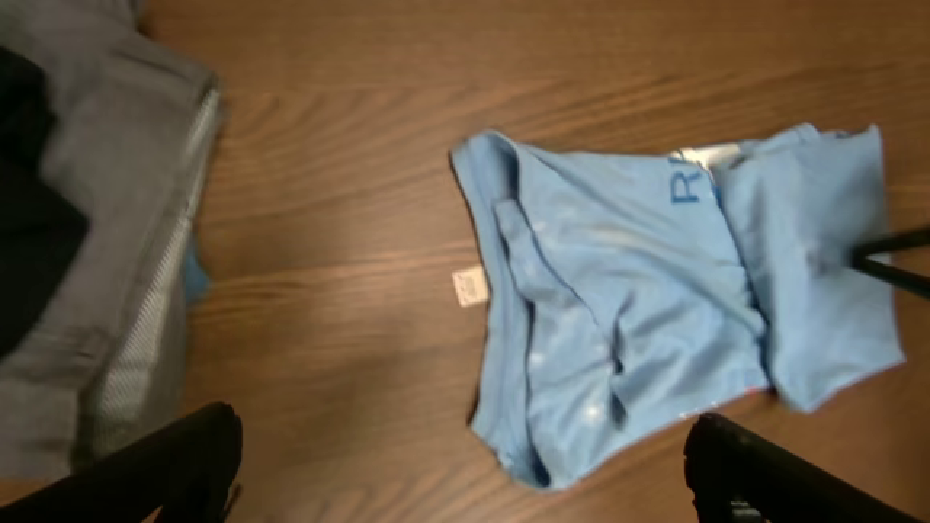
Compared with the jaws, the grey garment near x=131, y=89 is off to the left.
For the jaws to point directly at the grey garment near x=131, y=89, the camera frame direction is up.
The small white tag near x=470, y=281 lies roughly 26.5 cm from the fingertips.
